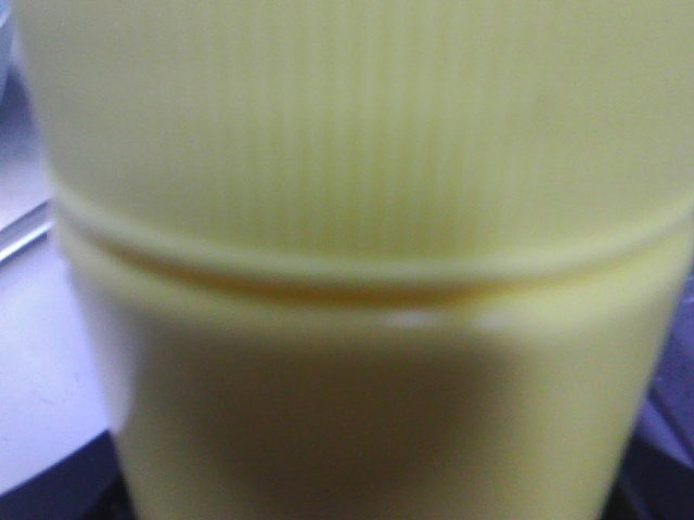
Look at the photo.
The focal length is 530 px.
Question: Looking from the camera, how much further away is the point at <77, 362> than the point at <185, 348>?
Answer: approx. 7.6 inches

Question: which is nearer, the point at <192, 376> or the point at <487, 90>
Answer: the point at <192, 376>

Question: Between the point at <185, 348> and the point at <52, 113>, what's the distance?
Answer: approx. 12.0 inches

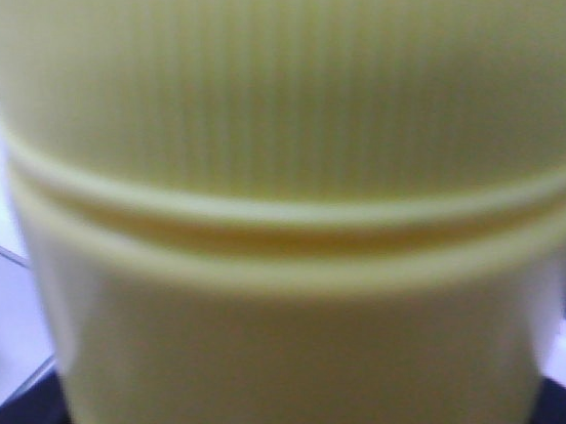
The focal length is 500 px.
Question: Looking from the camera, how much further away is the point at <501, 258> than the point at <290, 155>?
Answer: approx. 0.8 inches

Question: which is nearer, the point at <433, 82> or the point at <64, 165>
Answer: the point at <433, 82>

Question: Between the point at <501, 258> and the point at <290, 155>, what's the distance?
Answer: approx. 1.8 inches

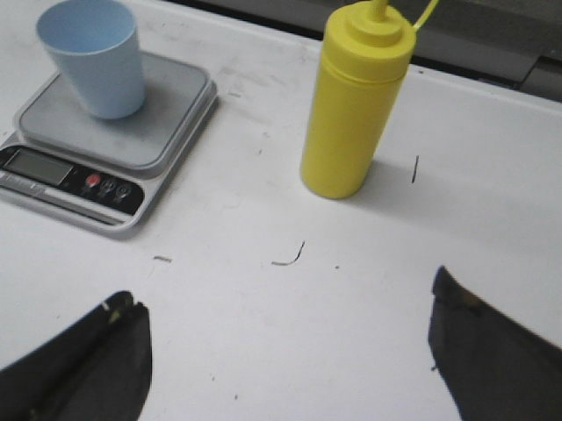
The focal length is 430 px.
Question: Looking from the camera, how much further away is the point at <535, 310> than the point at <558, 366>?
Answer: approx. 11.6 inches

Question: which is nearer, the point at <90, 341> or the point at <425, 274>
Answer: the point at <90, 341>

Question: Between the point at <535, 310> and the point at <558, 366>, what's the distance?
Answer: approx. 13.6 inches

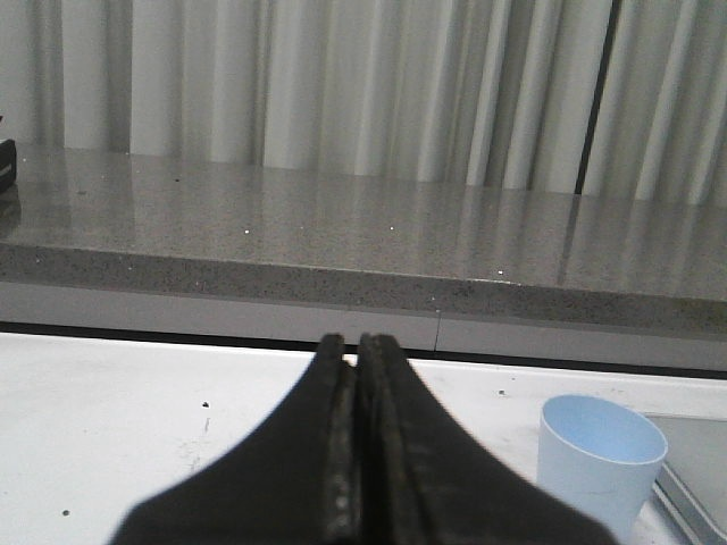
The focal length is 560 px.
Question: which is nearer, the point at <470, 417> or the point at <578, 304>
Answer: the point at <470, 417>

Question: Between the point at <470, 417> and the point at <182, 156>, what's the distance?
Answer: approx. 31.4 inches

